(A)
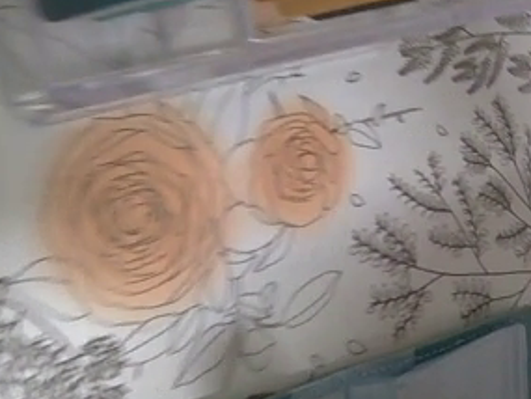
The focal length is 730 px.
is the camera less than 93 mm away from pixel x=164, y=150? Nope
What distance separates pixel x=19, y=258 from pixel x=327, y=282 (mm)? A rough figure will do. About 74 mm, straight-line.
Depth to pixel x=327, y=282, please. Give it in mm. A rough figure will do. Close to 174 mm.
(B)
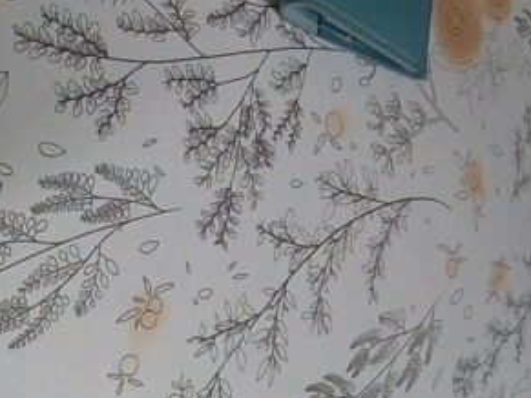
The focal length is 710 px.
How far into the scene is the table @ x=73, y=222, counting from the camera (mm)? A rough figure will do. 169 mm or so.
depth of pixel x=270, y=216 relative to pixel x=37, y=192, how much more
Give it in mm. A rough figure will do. Close to 56 mm.
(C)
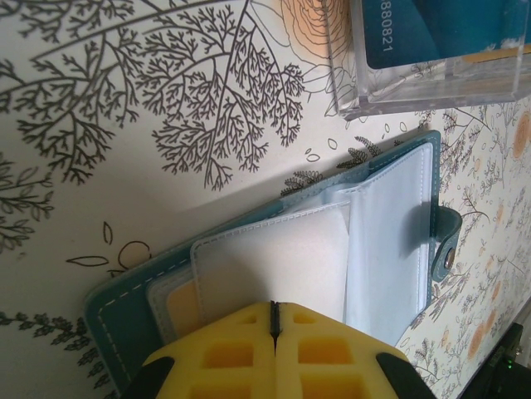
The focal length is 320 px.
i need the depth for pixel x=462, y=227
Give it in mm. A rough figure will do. 220 mm, roughly.
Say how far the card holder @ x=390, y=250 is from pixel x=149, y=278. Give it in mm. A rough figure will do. That's roughly 111 mm.
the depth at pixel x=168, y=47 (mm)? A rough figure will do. The camera is 69 mm from pixel x=168, y=47.
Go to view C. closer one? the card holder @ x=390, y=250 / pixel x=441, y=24 It's pixel x=441, y=24.
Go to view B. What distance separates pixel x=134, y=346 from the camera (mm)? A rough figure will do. That's 180 mm.
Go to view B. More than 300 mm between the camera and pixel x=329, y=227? Nope
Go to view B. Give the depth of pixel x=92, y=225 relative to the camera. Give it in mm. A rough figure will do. Roughly 172 mm.
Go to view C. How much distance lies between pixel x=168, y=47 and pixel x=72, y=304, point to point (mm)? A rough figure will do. Estimated: 59 mm.
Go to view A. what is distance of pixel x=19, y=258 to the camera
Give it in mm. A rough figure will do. Around 129 mm.
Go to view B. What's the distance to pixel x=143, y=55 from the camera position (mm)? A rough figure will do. Roughly 186 mm.
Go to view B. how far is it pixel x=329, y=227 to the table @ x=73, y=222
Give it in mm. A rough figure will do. About 97 mm, straight-line.
